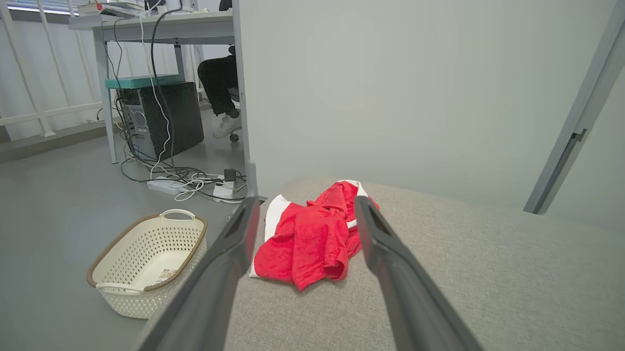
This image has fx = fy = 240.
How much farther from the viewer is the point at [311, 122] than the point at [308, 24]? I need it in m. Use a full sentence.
Relative to the camera, the point at [311, 122] is deeper than the point at [308, 24] by 0.130 meters.
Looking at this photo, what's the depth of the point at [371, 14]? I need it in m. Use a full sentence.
The picture puts the point at [371, 14] at a depth of 0.657 meters.
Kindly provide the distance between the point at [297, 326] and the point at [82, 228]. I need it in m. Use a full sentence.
The segment joining the point at [297, 326] and the point at [82, 228] has a length of 1.256 meters.
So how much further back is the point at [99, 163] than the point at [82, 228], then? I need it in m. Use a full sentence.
The depth gap between the point at [82, 228] and the farther point at [99, 163] is 0.627 meters.
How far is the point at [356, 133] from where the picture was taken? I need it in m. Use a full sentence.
The point at [356, 133] has a depth from the camera of 0.812 meters.
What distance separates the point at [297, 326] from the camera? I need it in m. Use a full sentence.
The distance from the camera to the point at [297, 326] is 0.250 meters.
